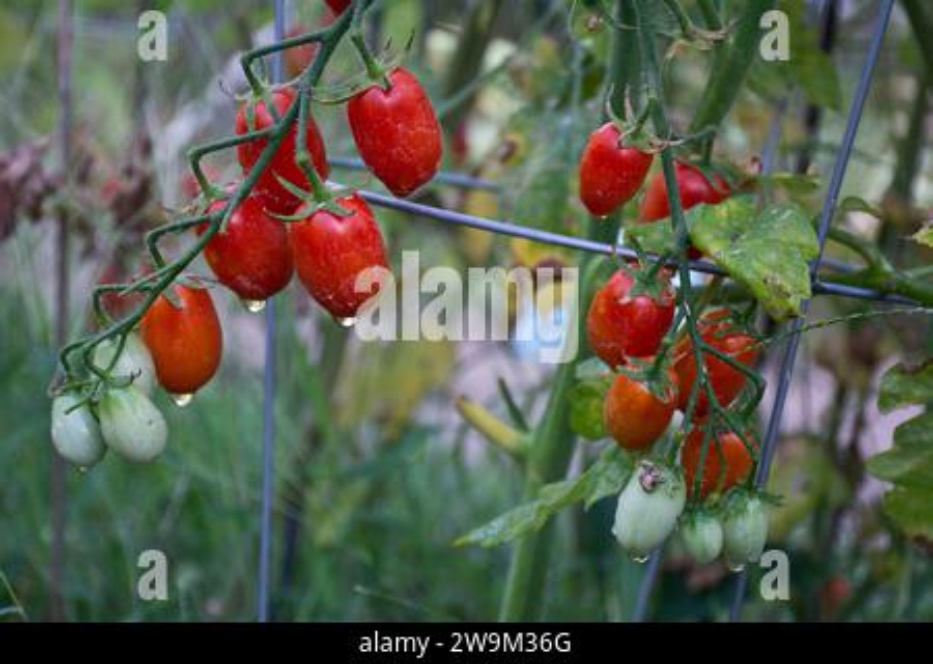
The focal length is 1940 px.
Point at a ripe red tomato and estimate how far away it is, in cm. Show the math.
Pixel: (397, 133)
Opposite edges: (388, 75), (411, 191)
Size in the image = √((411 − 388)² + (191 − 75)²) = 118 px
Physical size ≈ 4.1 cm
Distance = focal length × physical size / size in the image = 1940 × 4.1 / 118 = 67.4 cm
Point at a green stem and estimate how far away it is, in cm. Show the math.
Pixel: (542, 472)
Opposite edges: (517, 621), (591, 256)
Size in the image = √((591 − 517)² + (621 − 256)²) = 372 px
Physical size ≈ 16.9 cm
Distance = focal length × physical size / size in the image = 1940 × 16.9 / 372 = 88.1 cm
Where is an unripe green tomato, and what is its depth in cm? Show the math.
Pixel: (647, 509)
Opposite edges: (629, 555), (666, 467)
Size in the image = √((666 − 629)² + (555 − 467)²) = 95 px
Physical size ≈ 3.4 cm
Distance = focal length × physical size / size in the image = 1940 × 3.4 / 95 = 69.4 cm
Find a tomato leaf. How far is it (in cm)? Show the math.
Pixel: (554, 501)
Opposite edges: (455, 544), (631, 461)
Size in the image = √((631 − 455)² + (544 − 461)²) = 195 px
Physical size ≈ 7.6 cm
Distance = focal length × physical size / size in the image = 1940 × 7.6 / 195 = 75.6 cm
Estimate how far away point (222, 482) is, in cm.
114.9
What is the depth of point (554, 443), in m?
0.868
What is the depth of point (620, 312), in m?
0.704
